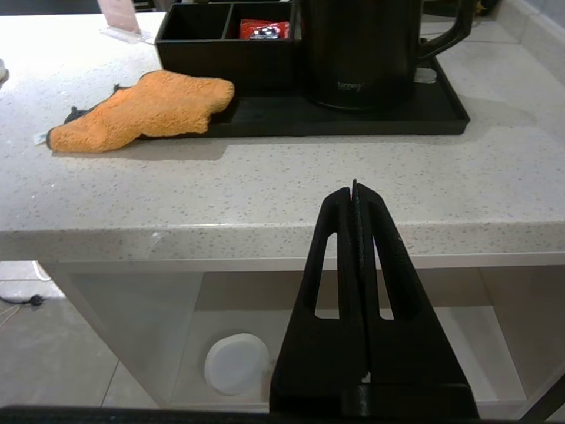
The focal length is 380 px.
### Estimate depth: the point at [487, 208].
about 30.9 cm

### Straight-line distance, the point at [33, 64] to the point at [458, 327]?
about 80.1 cm

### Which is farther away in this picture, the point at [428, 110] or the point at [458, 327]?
the point at [458, 327]

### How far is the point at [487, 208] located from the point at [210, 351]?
about 50.1 cm

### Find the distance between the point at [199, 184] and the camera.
about 36.2 cm

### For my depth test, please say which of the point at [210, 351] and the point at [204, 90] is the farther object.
the point at [210, 351]

